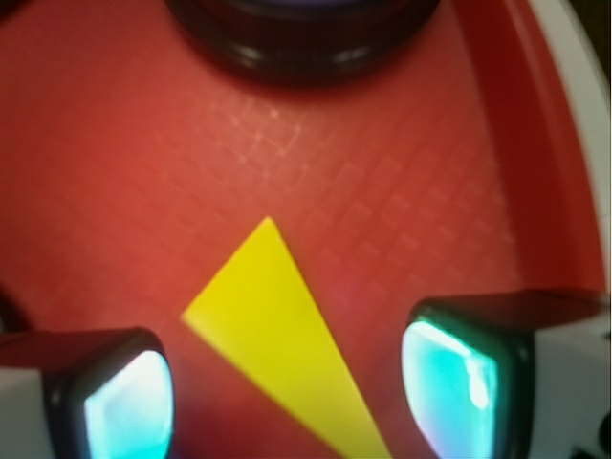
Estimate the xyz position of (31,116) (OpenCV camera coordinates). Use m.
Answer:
(-0.089, -0.040, 0.099)

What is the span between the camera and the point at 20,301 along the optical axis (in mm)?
94

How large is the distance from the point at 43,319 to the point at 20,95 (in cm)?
7.8

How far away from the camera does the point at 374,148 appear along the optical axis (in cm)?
9.8

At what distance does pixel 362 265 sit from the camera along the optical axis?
95mm

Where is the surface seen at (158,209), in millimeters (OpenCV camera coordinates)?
(-41, -8, 97)

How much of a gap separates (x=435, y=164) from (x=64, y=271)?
12.1 centimetres

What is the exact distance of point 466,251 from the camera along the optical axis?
9.6cm

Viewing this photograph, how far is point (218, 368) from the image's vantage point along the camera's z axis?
0.093m

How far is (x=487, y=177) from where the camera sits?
0.320 feet

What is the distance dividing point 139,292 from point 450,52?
127 mm

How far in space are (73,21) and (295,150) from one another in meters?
0.094

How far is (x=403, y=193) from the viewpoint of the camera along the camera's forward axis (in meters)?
0.097

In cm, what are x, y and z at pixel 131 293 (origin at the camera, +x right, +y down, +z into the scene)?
(-4.9, 1.8, 9.5)

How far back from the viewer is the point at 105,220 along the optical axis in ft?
0.318

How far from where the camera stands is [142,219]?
0.097 m

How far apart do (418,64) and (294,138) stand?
4.8cm

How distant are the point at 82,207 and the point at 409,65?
0.115m
